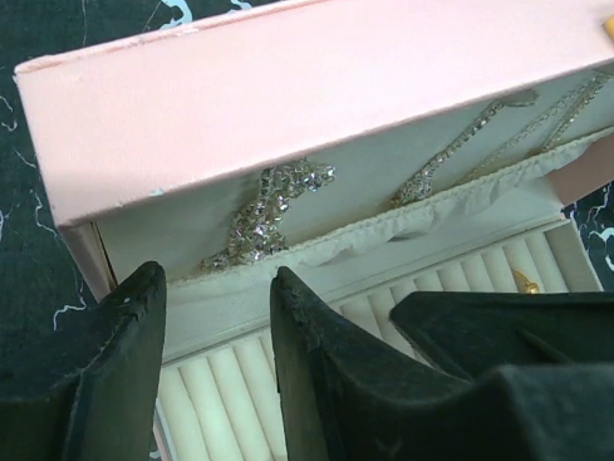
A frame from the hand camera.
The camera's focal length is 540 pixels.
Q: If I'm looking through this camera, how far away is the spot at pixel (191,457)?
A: about 23.1 cm
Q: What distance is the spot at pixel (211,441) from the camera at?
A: about 23.6 cm
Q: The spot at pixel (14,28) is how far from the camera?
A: about 29.2 cm
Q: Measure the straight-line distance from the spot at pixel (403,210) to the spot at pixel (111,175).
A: about 14.7 cm
